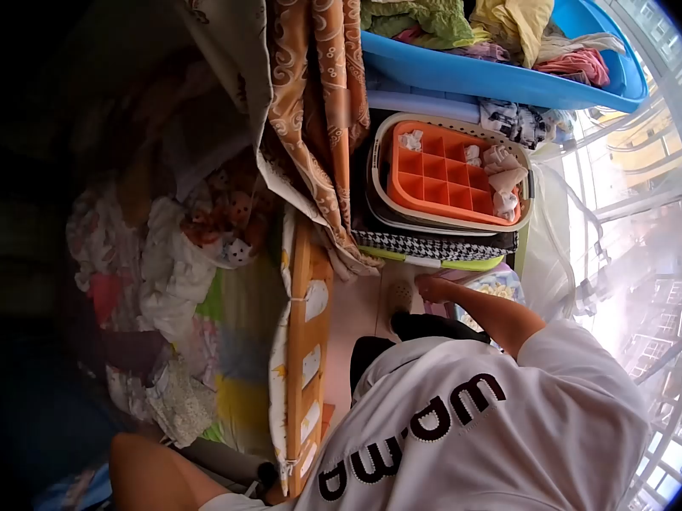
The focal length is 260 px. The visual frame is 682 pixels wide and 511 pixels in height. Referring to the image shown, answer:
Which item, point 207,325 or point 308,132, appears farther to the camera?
point 207,325

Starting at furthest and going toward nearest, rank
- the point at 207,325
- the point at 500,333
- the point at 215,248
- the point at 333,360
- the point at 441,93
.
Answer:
the point at 333,360, the point at 207,325, the point at 215,248, the point at 441,93, the point at 500,333

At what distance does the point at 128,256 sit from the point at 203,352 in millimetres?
518

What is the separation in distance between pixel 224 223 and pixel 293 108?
0.609 m

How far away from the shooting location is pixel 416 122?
20.87 inches

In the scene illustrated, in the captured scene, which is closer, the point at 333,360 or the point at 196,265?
the point at 196,265

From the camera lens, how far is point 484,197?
501 mm

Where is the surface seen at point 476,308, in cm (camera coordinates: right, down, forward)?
(24.7, 9.6, 42.7)

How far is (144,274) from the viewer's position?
0.811 meters

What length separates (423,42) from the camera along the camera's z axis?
324mm

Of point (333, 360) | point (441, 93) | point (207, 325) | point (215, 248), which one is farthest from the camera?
point (333, 360)

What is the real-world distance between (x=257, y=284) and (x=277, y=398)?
1.219 ft

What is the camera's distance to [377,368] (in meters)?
0.430

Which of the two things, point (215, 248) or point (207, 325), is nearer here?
point (215, 248)

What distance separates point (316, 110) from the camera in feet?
1.035

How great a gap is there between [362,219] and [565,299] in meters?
0.680

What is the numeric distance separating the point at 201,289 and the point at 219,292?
0.068 meters

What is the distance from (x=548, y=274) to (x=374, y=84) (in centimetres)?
74.1

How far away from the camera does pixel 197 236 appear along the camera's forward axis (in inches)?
28.66

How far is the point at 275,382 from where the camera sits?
1.835 ft

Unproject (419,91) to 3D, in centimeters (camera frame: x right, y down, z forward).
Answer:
(17.1, -36.3, 47.9)

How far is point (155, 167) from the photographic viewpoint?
86.5 centimetres

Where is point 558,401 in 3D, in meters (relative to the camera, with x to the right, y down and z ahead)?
(0.158, 0.106, 0.118)
